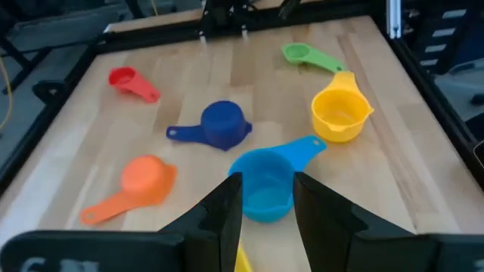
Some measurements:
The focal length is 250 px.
Which horizontal direction must the orange cup at (148, 176) itself travel to be centred in the picture? Answer: right
Should the gripper move to the right or to the left in order to line up with the small green plastic measuring cup at (299, 53)? Answer: right
camera-relative depth of the light blue cup at (268, 165) versus the small green plastic measuring cup at (299, 53): closer or farther? Answer: closer
If the gripper moves to the left, does it get farther from the light blue cup at (268, 165)? Reply YES or NO. Answer: YES
As seen in the frame, should the small green plastic measuring cup at (299, 53) be carried up or down to reach the orange cup at (148, 176)? Answer: down
Direction in the image for moving the small green plastic measuring cup at (299, 53) to the light blue cup at (268, 165)? Answer up or down. Answer: down
